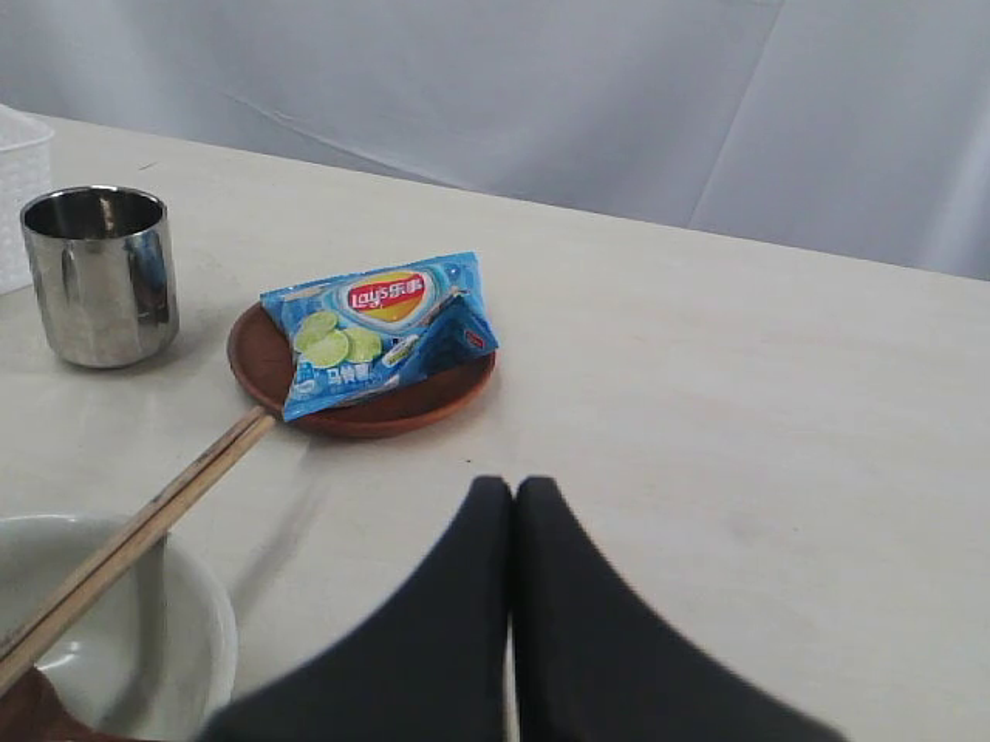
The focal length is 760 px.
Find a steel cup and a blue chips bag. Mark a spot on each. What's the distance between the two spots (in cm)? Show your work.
Steel cup: pixel (101, 274), depth ≈ 38.1 cm
Blue chips bag: pixel (379, 328), depth ≈ 39.6 cm
Difference in the image plane ≈ 13.8 cm
Depth difference = 39.6 - 38.1 = 1.5 cm
Distance = √(difference in the image plane² + depth difference²) = √(13.8² + 1.5²) = 13.9 cm
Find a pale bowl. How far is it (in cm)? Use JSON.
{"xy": [109, 651], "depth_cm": 26.9}
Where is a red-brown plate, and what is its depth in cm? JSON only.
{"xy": [379, 405], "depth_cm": 40.9}
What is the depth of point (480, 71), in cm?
90.2
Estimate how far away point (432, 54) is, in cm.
90.2
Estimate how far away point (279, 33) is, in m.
0.917
